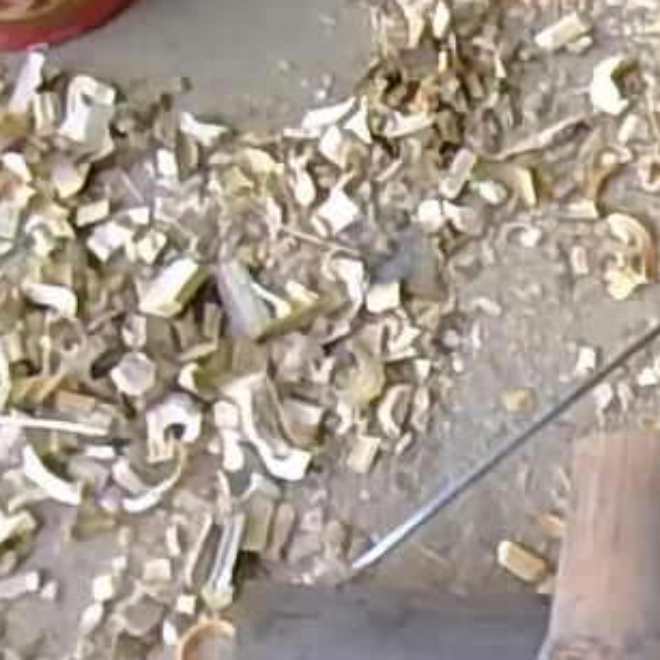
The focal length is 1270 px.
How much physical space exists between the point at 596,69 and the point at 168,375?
0.846 ft

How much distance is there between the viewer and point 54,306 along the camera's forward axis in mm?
594

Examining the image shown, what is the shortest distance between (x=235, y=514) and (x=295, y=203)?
0.149 metres

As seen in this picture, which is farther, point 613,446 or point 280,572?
point 280,572

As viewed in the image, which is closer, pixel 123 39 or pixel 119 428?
pixel 119 428

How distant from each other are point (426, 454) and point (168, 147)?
20.0cm

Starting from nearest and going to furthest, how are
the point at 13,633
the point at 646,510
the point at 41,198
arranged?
the point at 646,510
the point at 13,633
the point at 41,198

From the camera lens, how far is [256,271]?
23.62 inches

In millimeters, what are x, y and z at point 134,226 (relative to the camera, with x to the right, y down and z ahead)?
(-93, -50, 614)

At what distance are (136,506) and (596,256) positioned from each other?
23.4 cm

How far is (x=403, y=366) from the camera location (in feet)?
1.887

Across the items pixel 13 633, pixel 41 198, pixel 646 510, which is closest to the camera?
pixel 646 510

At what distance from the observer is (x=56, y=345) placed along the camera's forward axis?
1.910ft

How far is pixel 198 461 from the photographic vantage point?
564 millimetres

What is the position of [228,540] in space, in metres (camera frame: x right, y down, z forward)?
(-0.041, 0.087, 0.544)

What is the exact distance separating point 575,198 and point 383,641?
23.9cm

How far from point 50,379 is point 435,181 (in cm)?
19.7

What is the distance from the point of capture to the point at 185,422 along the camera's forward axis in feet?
1.868

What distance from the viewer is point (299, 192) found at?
605 millimetres

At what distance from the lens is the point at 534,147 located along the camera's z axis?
2.000 ft

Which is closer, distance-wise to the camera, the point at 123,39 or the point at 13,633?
the point at 13,633

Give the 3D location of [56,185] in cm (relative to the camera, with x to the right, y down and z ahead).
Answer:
(-13.1, -7.0, 62.3)

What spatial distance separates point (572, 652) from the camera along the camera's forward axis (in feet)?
1.341
